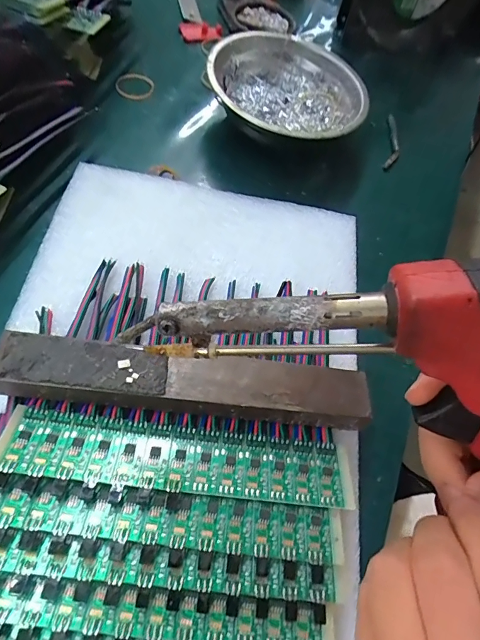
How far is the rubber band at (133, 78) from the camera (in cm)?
35.4
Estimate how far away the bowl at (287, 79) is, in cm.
32.6
